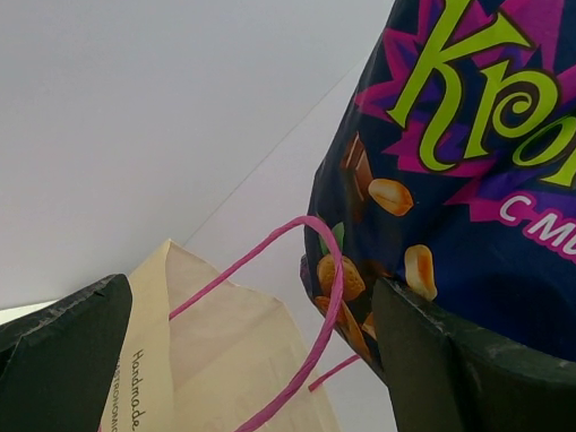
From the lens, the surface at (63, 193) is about 40.0 cm away.
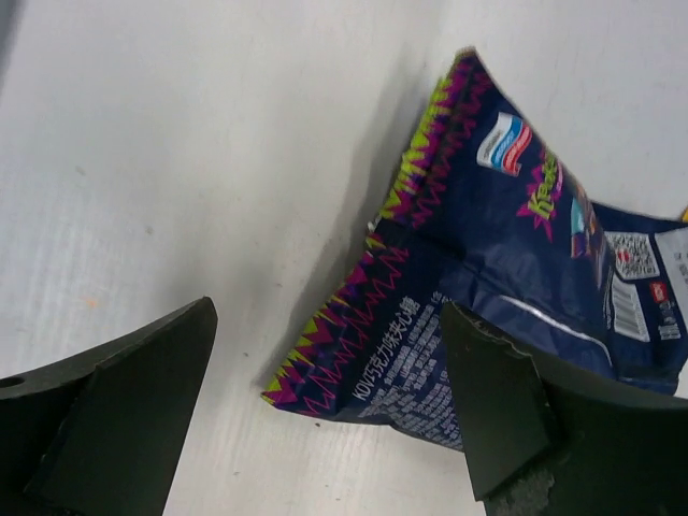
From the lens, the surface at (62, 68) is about 18.9 cm away.
